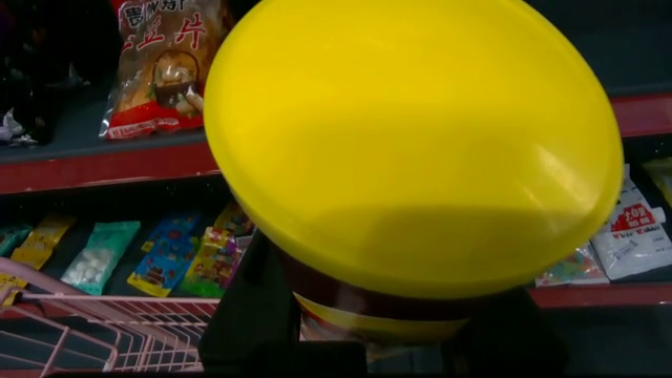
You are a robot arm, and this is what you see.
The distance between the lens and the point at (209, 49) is 45 cm.
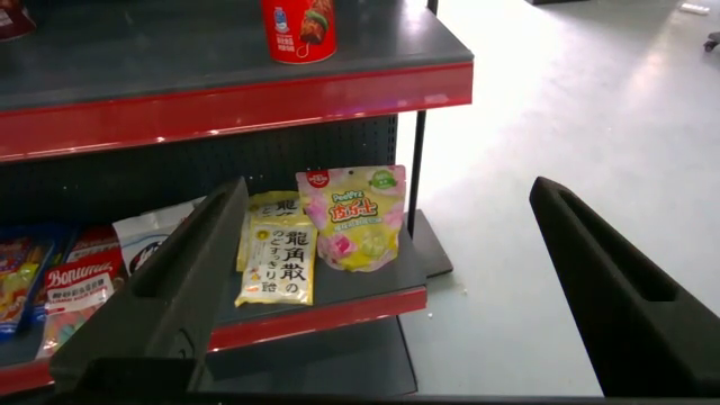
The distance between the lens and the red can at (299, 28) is 32 cm.
